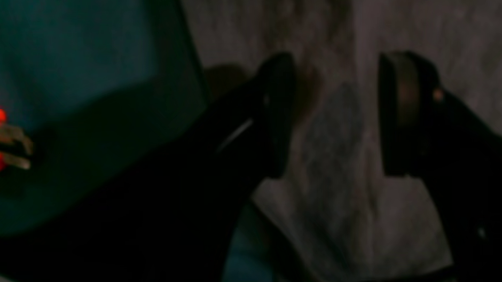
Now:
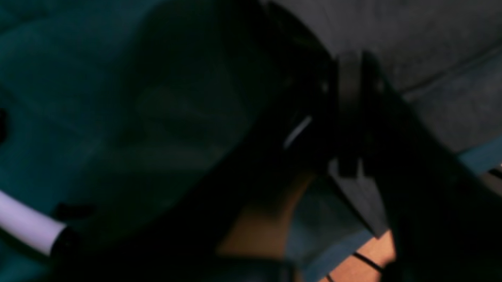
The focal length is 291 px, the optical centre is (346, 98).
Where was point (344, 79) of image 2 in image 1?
moved
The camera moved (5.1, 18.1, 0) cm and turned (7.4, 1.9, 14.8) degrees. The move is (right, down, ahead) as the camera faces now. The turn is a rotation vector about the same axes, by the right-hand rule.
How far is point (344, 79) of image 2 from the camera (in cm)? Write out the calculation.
Same point in image 1: it moved, so can't triangulate
Depth ≈ 9.8 cm
